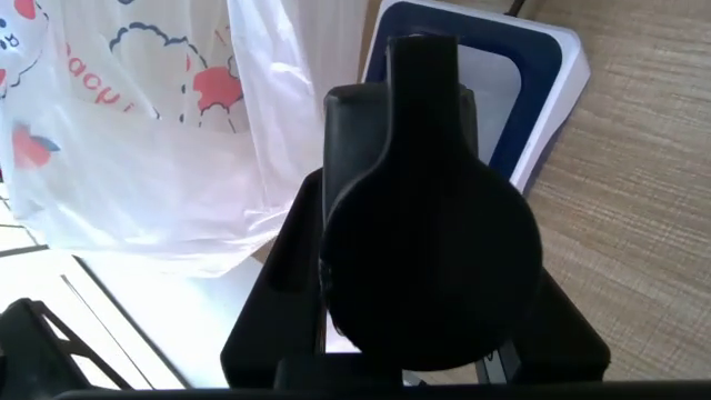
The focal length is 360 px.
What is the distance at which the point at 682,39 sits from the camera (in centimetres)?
16.1

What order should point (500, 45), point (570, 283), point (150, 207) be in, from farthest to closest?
point (150, 207) → point (570, 283) → point (500, 45)

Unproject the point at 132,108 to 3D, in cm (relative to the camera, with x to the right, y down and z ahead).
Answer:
(-15.4, -6.3, 25.2)

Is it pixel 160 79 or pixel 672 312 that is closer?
pixel 672 312

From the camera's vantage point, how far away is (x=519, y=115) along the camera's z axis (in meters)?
0.140

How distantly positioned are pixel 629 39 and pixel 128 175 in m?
0.297

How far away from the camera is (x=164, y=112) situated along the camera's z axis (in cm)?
27.0

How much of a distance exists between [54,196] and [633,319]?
327 millimetres

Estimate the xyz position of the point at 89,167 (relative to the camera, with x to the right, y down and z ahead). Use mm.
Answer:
(-169, -20, 230)

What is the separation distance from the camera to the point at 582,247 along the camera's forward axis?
185mm

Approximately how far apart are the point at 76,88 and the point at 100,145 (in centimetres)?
3.6

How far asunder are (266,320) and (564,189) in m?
0.174

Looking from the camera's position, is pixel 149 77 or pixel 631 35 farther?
pixel 149 77

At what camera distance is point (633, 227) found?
173 millimetres

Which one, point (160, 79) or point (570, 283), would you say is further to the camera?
point (160, 79)

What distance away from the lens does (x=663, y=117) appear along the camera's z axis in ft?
0.542

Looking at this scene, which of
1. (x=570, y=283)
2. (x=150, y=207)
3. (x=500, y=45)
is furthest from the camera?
(x=150, y=207)

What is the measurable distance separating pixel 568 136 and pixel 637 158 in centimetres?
3.1

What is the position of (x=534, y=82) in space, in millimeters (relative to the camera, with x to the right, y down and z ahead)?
(68, -44, 136)

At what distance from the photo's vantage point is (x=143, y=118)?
0.258 m

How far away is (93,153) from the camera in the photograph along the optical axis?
23.2 centimetres

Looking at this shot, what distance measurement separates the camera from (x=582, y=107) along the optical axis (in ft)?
0.601
